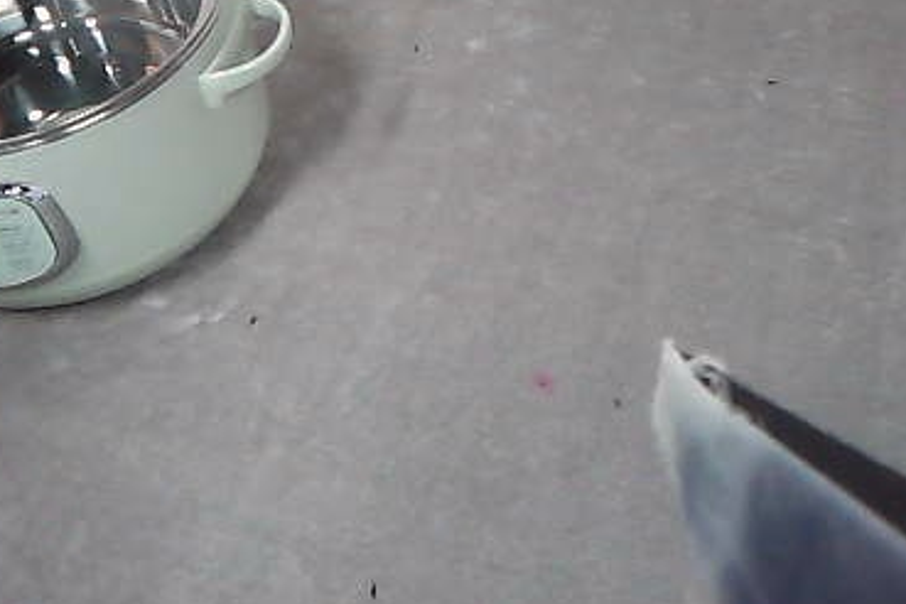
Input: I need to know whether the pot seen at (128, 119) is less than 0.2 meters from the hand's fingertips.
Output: Nope.
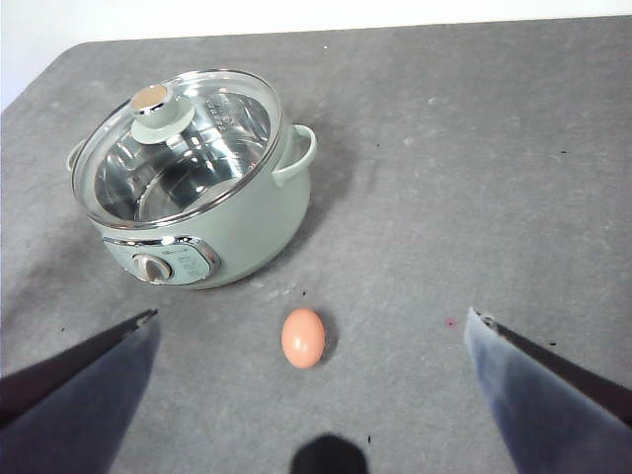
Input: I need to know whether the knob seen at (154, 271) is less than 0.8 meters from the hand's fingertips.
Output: Yep.
